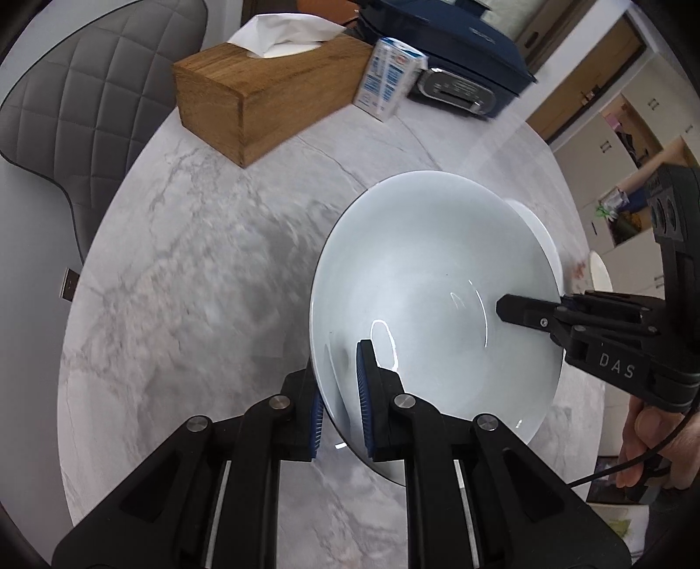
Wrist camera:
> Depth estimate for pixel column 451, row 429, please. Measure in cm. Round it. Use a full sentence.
Pixel column 451, row 429 sits 7 cm from the camera.
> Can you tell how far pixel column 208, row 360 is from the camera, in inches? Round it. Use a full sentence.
Pixel column 208, row 360 is at a depth of 8 in.
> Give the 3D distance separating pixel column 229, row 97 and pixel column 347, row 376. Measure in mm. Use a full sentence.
The segment joining pixel column 229, row 97 and pixel column 347, row 376 has a length of 240 mm.
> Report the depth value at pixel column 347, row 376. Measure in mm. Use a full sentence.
In camera coordinates, pixel column 347, row 376 has a depth of 121 mm.
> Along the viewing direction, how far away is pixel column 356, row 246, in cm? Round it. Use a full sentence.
The z-distance from the camera to pixel column 356, row 246 is 14 cm.
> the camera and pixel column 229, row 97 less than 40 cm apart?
Yep.
